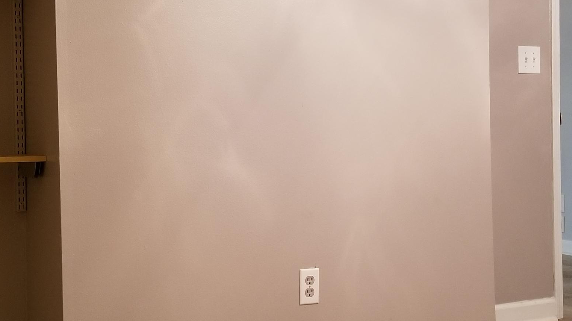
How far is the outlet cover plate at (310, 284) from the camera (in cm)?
271.9
